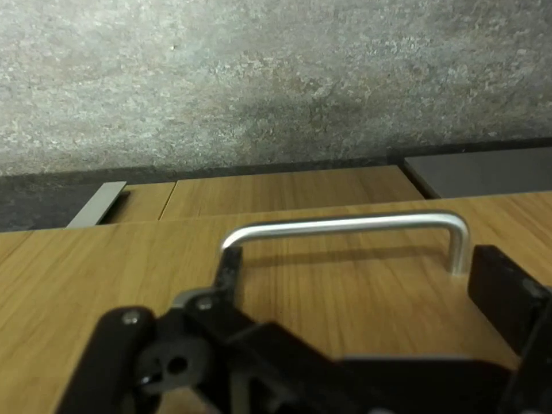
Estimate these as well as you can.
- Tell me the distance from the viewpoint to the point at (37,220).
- Looking through the camera, the point at (37,220) is about 71.0 centimeters away.
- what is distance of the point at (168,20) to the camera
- The camera depth at the point at (168,20) is 86.2 centimeters.
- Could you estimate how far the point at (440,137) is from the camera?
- In this image, the depth of the point at (440,137) is roughly 95.0 centimeters.
